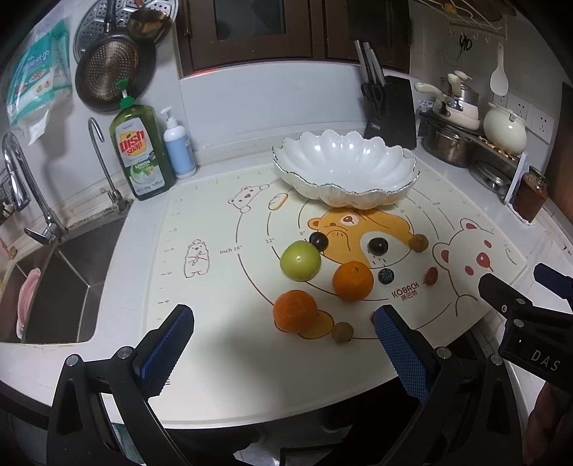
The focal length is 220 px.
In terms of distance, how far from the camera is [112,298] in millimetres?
260

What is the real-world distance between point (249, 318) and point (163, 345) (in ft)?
0.565

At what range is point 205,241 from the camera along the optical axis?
33.4 cm

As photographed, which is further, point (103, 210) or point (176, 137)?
point (103, 210)

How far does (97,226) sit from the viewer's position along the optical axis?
0.424 metres

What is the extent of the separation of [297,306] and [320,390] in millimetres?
89

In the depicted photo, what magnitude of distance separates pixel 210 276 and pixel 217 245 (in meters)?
0.060

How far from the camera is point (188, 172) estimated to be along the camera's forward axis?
490 millimetres

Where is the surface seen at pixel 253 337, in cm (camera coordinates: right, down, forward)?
(-3.4, 10.2, 22.3)

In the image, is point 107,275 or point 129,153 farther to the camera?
point 129,153

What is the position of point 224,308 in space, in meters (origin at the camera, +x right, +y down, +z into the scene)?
(-0.071, 0.078, 0.250)

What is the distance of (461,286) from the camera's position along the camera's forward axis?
9.34 inches

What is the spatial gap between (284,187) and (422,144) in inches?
22.96

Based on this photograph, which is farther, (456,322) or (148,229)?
(148,229)

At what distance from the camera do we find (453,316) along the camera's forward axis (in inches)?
8.23

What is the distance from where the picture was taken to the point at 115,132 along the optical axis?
315 mm

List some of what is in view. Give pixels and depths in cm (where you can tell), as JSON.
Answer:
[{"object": "blueberry", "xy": [386, 275], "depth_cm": 25.1}, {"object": "bear-print mat", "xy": [222, 287], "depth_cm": 27.2}, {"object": "sink", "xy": [54, 283]}, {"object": "green fruit", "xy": [300, 260], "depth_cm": 24.5}, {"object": "green dish soap bottle", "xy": [141, 151], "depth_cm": 37.1}, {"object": "knife block", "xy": [392, 108], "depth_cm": 45.6}]

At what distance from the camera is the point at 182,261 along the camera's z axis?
306 millimetres
